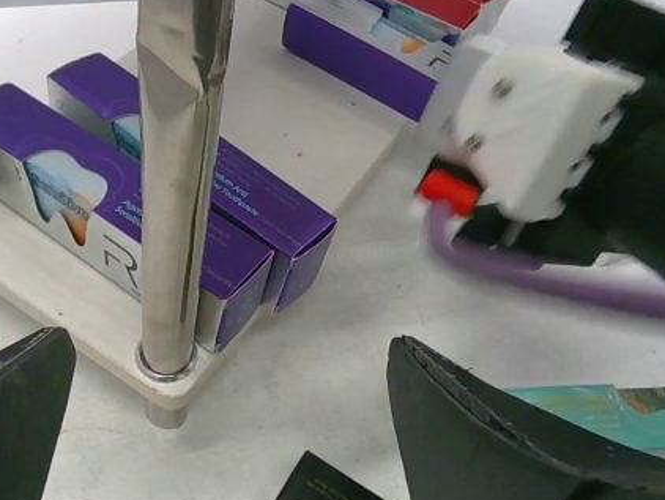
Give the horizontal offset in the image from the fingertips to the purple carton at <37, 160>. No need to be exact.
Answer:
11 centimetres to the left
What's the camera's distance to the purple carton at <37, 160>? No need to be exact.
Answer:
31 centimetres
